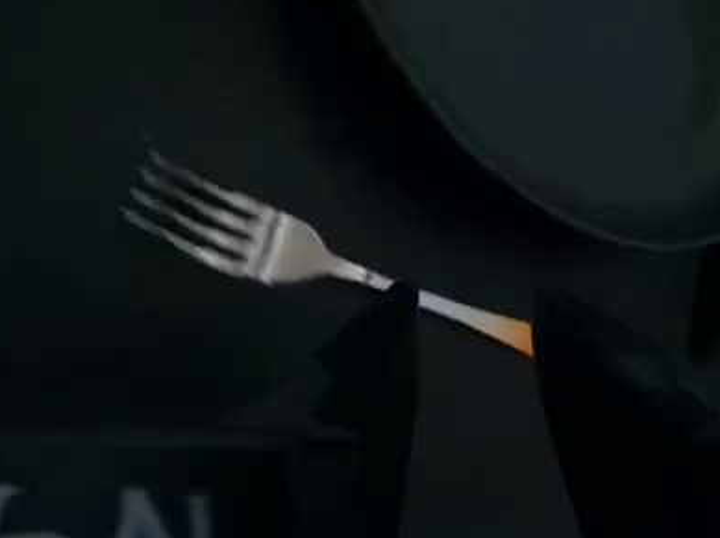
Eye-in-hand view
aim check on the fork handle at (472, 318), tolerance 20 mm Answer: No.
how far till the fingertips are even with the fork handle at (472, 318)
(in mm) Answer in a sentence. Answer: Along where the gripper points, the separation between its tips and the fork handle at (472, 318) is 81 mm.
